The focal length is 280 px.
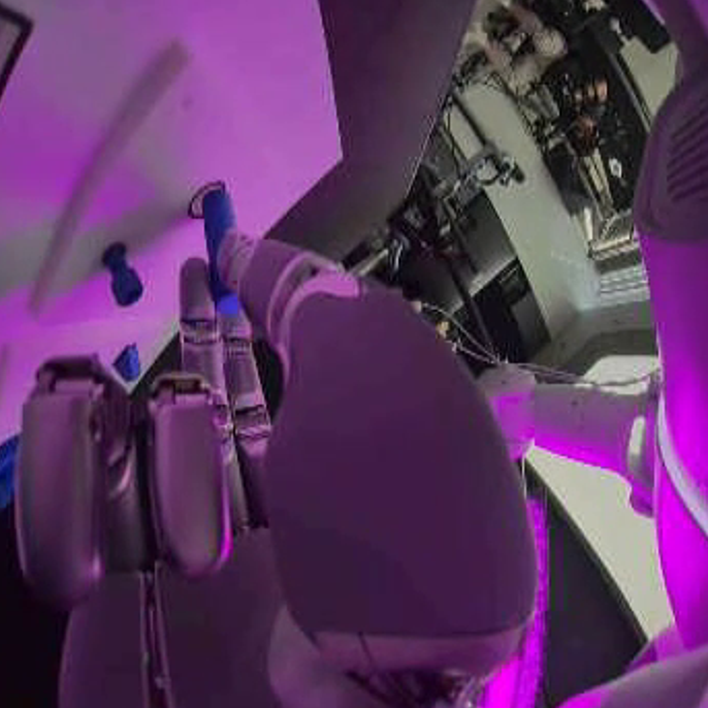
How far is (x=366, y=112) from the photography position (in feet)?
0.593

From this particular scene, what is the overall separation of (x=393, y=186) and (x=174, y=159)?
1.301ft

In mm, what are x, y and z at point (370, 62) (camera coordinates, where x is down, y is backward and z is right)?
(-139, -134, 17)

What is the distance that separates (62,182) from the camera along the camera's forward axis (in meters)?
0.050

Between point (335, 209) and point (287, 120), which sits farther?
point (335, 209)

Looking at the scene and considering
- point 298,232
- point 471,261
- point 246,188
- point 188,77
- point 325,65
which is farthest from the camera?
point 471,261

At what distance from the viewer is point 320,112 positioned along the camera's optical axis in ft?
0.469

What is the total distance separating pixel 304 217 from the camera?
26.2cm

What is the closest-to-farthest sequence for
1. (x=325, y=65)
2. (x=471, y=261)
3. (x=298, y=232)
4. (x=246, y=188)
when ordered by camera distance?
1. (x=325, y=65)
2. (x=246, y=188)
3. (x=298, y=232)
4. (x=471, y=261)

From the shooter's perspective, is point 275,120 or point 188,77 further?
point 275,120

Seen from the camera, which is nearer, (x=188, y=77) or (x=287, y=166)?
(x=188, y=77)

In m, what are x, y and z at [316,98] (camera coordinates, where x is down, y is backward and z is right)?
(-0.114, -0.130, -0.015)

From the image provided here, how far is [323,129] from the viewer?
159 millimetres

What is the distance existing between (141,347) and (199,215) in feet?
0.397

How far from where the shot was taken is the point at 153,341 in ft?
0.648

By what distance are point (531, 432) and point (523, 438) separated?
17 millimetres

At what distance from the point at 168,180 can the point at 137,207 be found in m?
0.016

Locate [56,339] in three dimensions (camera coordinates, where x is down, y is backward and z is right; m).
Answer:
(-0.007, -0.087, -0.149)

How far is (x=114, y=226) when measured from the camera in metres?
0.079

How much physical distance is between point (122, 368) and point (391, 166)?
34.8 centimetres

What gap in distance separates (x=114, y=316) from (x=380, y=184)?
35.2 cm

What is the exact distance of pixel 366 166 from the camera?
272 mm

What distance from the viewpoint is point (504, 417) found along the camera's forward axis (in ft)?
1.428
